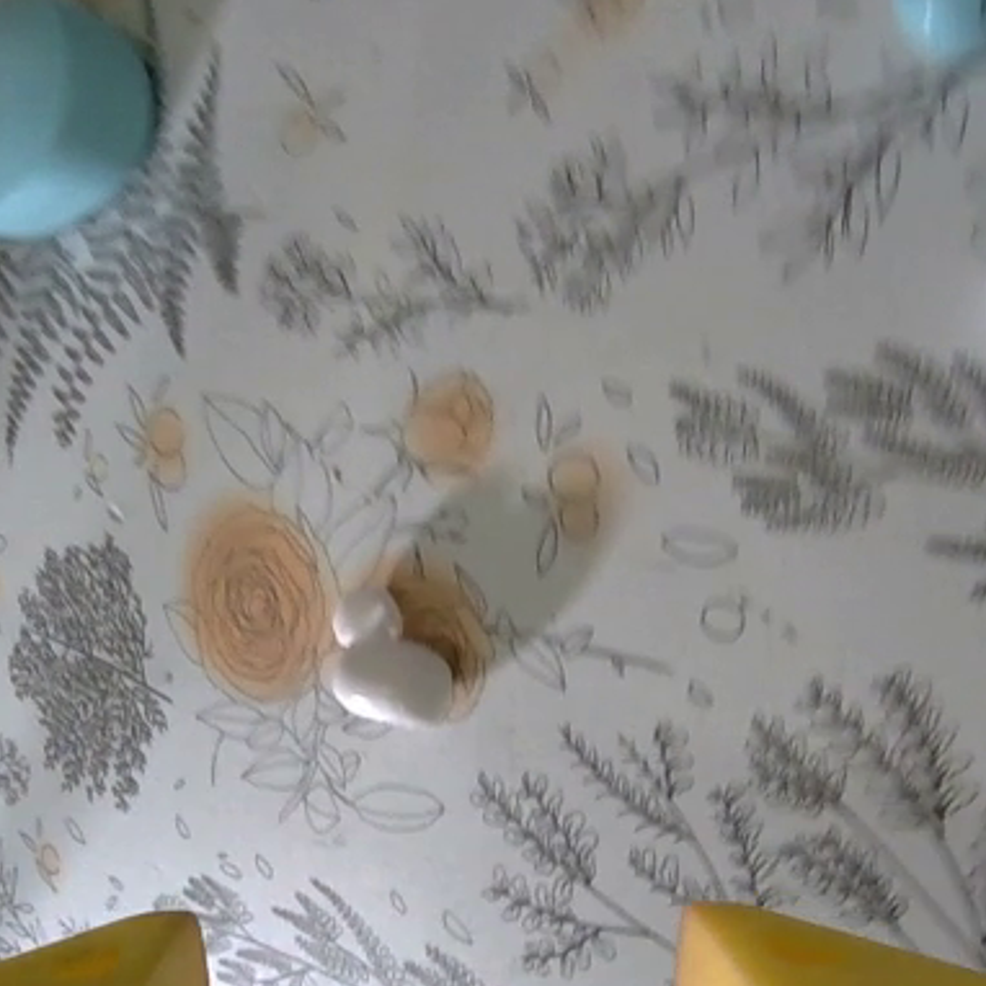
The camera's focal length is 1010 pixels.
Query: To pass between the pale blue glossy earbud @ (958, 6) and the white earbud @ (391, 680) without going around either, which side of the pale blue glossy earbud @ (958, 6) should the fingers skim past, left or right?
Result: left
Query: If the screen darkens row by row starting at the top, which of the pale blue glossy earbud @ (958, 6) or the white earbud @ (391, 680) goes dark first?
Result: the pale blue glossy earbud
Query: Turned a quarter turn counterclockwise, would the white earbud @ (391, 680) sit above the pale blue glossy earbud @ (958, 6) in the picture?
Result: no
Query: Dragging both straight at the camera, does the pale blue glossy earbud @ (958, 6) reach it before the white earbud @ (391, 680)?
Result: yes
